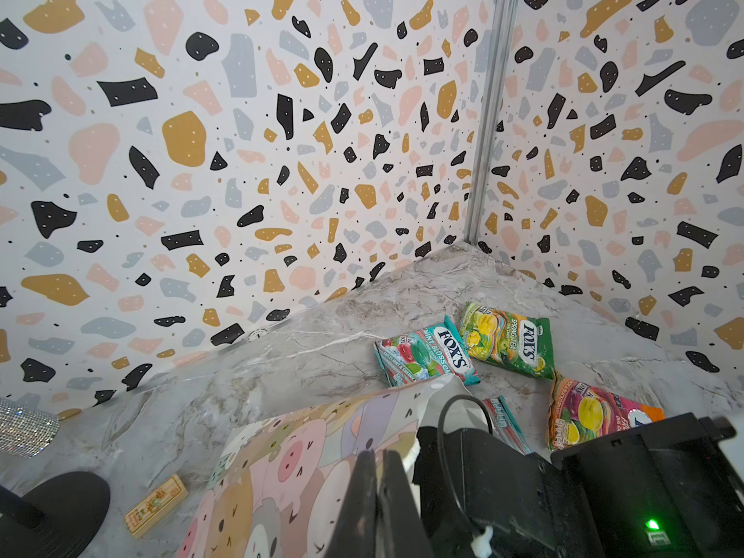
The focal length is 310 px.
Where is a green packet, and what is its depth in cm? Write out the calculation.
Pixel: (505, 338)
Endpoints: (460, 329), (552, 350)
Size in the image = sqrt((552 - 460)^2 + (350 - 329)^2) = 94 px
Physical size: about 16.1 cm
Depth = focal length * physical size / size in the image = 310 * 16.1 / 94 = 53.1 cm
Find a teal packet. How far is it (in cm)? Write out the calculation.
Pixel: (428, 353)
Endpoints: (386, 377), (465, 348)
Size in the image = sqrt((465 - 386)^2 + (377 - 348)^2) = 84 px
Physical size: about 14.3 cm
Depth = focal length * physical size / size in the image = 310 * 14.3 / 84 = 52.8 cm
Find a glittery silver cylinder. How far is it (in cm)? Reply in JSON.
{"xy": [18, 423], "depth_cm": 28.6}
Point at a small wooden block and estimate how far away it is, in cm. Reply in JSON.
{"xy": [170, 493], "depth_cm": 38.2}
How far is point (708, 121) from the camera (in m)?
0.474
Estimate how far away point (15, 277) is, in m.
0.388
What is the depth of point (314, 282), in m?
0.669
